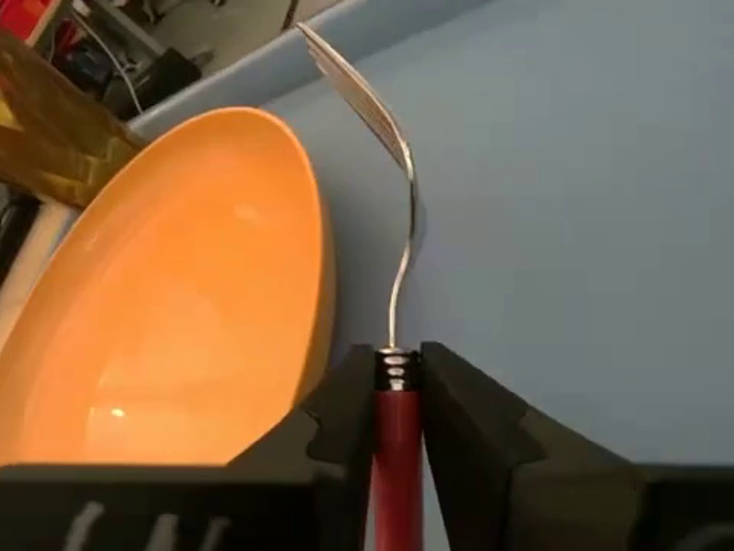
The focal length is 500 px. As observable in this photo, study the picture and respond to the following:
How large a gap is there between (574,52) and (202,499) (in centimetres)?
17.5

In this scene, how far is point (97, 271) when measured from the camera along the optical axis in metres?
0.273

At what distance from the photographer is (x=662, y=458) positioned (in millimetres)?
105

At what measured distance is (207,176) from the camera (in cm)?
23.5

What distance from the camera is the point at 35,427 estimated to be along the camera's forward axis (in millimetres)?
243

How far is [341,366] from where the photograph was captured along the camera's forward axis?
92 millimetres

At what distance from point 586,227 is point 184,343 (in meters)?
0.168

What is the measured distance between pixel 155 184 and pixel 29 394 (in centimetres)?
12.9

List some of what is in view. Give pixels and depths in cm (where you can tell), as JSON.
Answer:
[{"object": "tray", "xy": [617, 199], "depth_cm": 13.5}, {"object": "tines", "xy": [340, 69]}, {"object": "fork", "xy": [384, 129]}]

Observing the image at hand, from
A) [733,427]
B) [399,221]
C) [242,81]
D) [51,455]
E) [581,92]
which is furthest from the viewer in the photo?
[242,81]

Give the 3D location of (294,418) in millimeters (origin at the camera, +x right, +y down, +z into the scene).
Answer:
(-10, 20, 69)

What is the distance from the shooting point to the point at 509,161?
161 millimetres

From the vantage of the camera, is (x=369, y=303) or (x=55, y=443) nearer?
(x=369, y=303)

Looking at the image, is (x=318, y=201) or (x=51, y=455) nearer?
(x=318, y=201)

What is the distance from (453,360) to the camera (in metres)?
0.095

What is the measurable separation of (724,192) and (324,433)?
113 mm

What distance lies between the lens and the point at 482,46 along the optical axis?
19.1 cm

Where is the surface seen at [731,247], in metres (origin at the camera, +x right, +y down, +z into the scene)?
(0.082, -0.006, 0.114)
